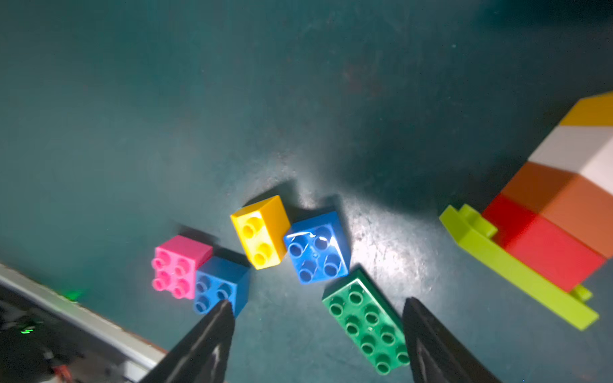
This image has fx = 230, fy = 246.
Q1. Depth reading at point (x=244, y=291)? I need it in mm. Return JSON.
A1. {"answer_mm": 172}

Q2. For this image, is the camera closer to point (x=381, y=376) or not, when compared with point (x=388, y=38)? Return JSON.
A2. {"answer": false}

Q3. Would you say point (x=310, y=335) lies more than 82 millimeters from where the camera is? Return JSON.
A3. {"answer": true}

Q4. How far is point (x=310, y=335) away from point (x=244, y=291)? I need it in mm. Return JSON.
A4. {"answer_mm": 60}

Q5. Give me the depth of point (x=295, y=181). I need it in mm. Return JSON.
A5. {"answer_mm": 148}

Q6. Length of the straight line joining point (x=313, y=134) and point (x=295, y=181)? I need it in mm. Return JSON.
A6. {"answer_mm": 31}

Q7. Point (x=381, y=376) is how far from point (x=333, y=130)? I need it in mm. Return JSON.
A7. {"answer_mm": 171}

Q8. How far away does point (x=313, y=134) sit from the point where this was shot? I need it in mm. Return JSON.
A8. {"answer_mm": 138}

